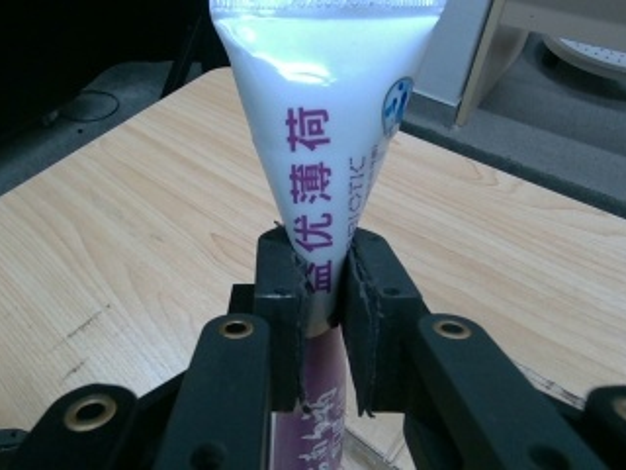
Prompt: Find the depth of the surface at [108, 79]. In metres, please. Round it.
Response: 1.6

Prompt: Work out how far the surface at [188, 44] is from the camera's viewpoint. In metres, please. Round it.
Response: 1.3

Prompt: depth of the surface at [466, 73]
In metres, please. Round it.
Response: 1.3

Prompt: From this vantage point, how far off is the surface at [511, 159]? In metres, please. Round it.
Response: 1.3

